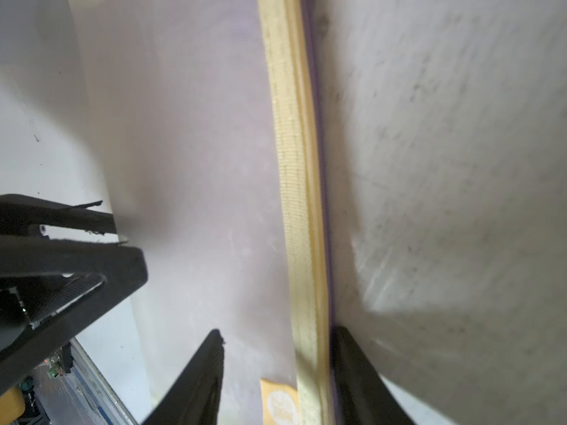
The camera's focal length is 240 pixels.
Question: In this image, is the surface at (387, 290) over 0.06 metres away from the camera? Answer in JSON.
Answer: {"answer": true}

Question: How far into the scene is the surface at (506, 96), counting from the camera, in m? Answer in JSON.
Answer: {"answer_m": 0.06}

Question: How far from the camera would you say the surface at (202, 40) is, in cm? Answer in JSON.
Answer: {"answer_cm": 9}

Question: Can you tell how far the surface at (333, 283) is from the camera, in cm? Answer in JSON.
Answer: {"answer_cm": 9}

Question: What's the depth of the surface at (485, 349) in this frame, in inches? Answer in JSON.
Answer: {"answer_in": 3}

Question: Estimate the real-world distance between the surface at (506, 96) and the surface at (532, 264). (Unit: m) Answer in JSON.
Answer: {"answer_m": 0.04}

